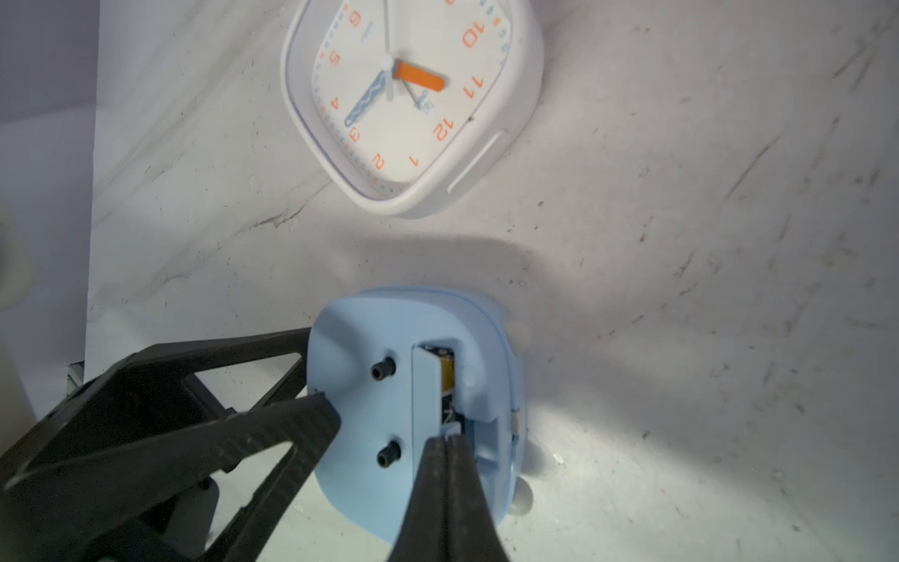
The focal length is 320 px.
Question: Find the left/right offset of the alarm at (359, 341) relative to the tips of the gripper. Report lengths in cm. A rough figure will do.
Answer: About 3 centimeters to the left, I think.

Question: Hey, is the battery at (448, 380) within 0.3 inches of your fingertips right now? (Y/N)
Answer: N.

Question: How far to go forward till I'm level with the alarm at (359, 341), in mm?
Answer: Something like 36 millimeters.

